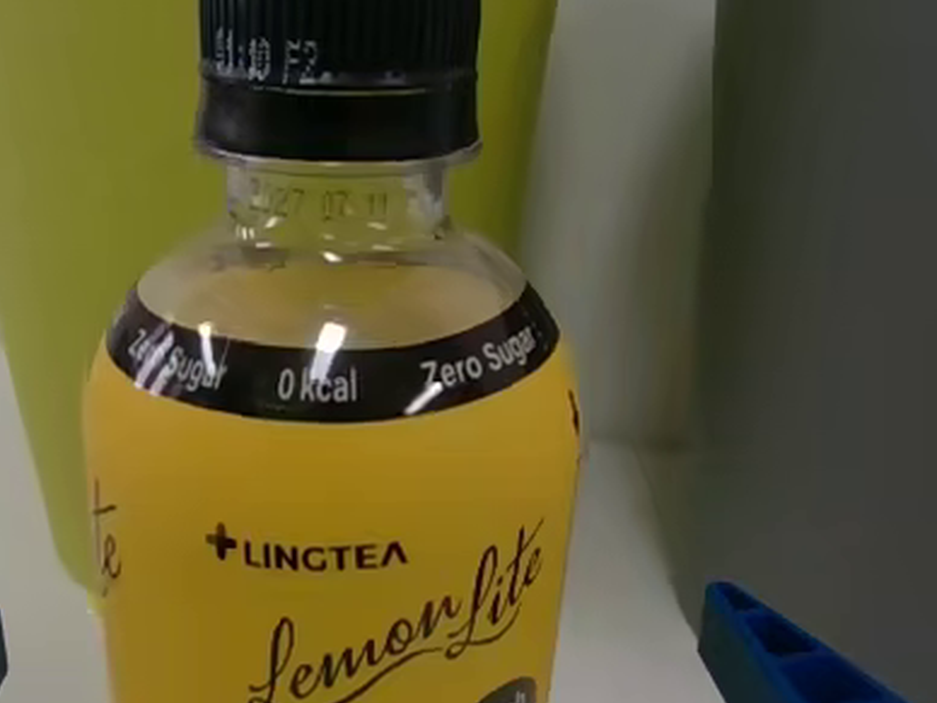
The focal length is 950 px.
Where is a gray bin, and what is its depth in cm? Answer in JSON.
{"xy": [817, 286], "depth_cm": 22.4}
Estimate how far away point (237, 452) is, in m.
0.10
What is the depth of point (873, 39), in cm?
19.3
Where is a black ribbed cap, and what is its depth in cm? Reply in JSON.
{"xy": [283, 44], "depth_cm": 9.2}
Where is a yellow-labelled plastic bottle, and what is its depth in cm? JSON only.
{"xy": [334, 484], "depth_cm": 9.4}
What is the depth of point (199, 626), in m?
0.10
